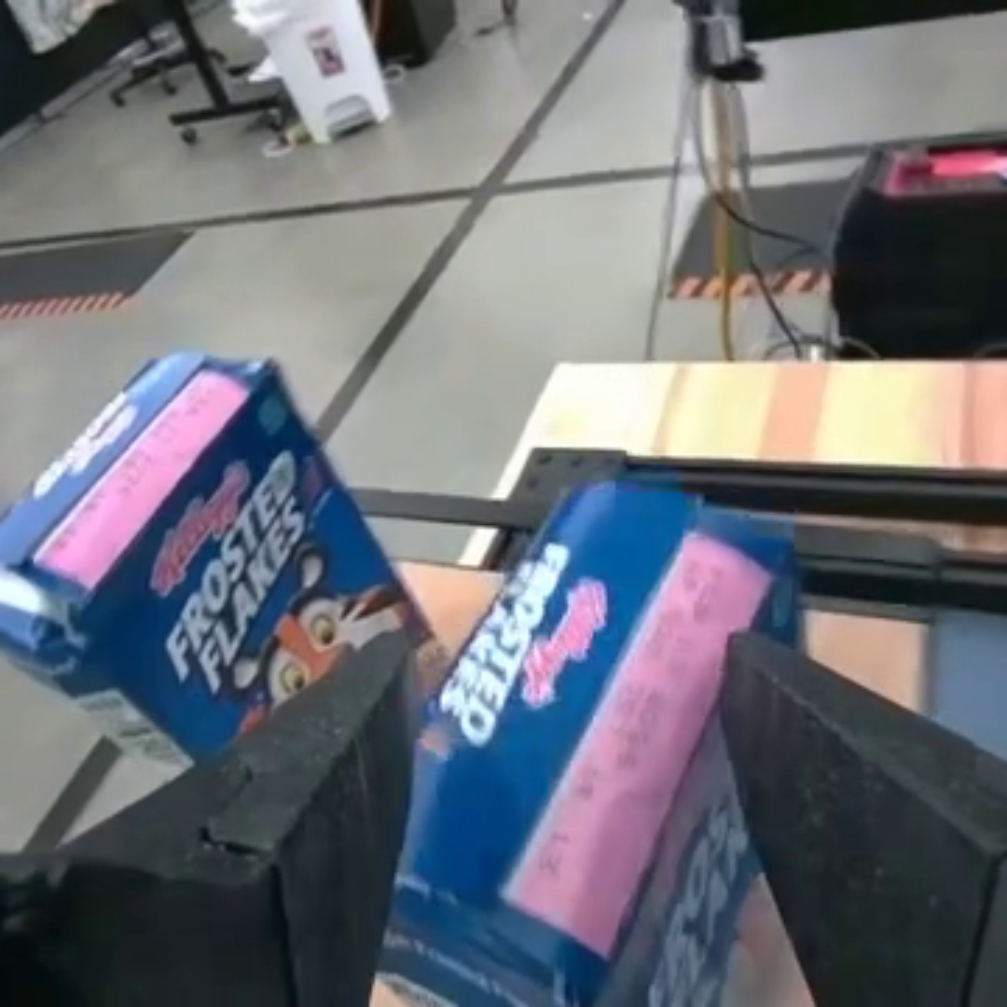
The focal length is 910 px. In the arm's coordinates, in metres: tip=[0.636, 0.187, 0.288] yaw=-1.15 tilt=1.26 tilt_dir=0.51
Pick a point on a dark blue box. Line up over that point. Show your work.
Dark blue box: pixel (608, 731)
Going straight down, the gripper lands at: (577, 682)
Gap right in the picture ≈ 0.003 m
Gap up in the picture ≈ -0.007 m
Picture right, in the arm's axes = (cos(yaw), sin(yaw)) = (cos(-1.15), sin(-1.15)) = (0.408, -0.913)
Picture up, in the arm's axes = (-sin(yaw), cos(yaw)) = (0.913, 0.408)
Move = gap right × picture right + gap up × picture up = 0.003 × (0.408, -0.913) + (-0.007) × (0.913, 0.408) = (-0.005, -0.006) m
Goal = tip + move = (0.636, 0.187) + (-0.005, -0.006) = (0.631, 0.181) m
Length of the move = √((-0.005)² + (-0.006)²) = 0.008 m
Already lined up (within 0.02 m)? 0.008 < 0.02, so yes
